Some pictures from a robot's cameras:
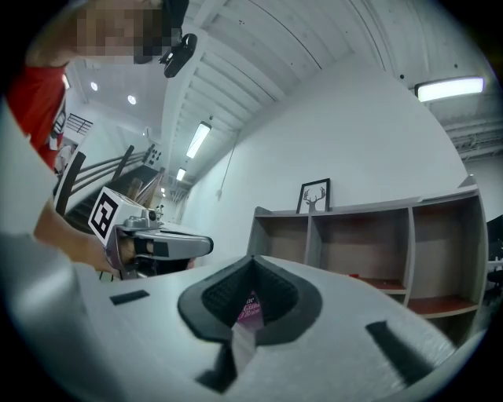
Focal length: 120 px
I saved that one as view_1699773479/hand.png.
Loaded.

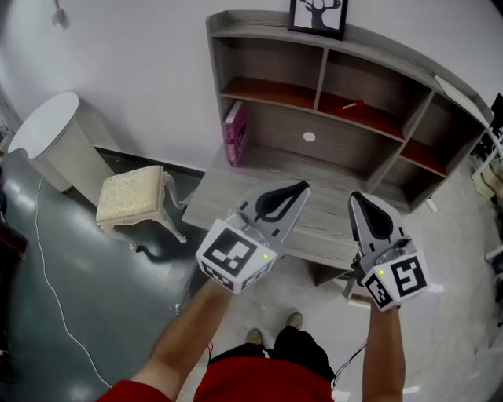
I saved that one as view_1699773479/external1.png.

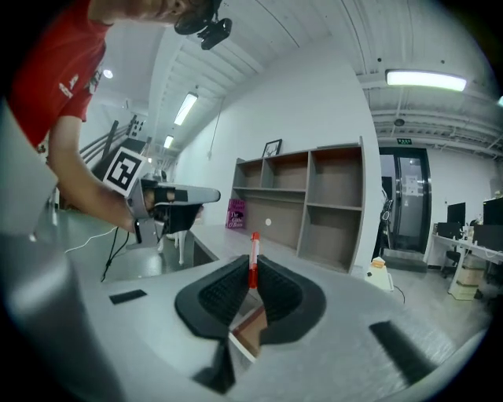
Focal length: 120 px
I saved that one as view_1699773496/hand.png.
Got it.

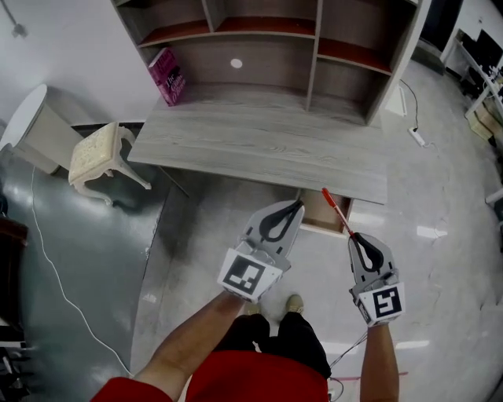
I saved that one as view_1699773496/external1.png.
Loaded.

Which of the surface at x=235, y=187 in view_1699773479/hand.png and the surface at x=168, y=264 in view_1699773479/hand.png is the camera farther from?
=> the surface at x=235, y=187 in view_1699773479/hand.png
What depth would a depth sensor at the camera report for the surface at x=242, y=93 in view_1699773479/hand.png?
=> ~1.3 metres
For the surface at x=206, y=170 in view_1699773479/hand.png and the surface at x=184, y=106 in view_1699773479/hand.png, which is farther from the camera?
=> the surface at x=206, y=170 in view_1699773479/hand.png
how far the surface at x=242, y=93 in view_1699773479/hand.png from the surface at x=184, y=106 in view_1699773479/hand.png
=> ~1.0 metres
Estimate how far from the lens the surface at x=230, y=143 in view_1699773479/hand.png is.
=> ~2.1 metres
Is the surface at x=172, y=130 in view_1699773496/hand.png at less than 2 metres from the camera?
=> no
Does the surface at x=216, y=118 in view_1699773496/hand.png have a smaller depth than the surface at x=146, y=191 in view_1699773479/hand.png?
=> yes
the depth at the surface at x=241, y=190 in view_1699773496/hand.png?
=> ~1.0 metres
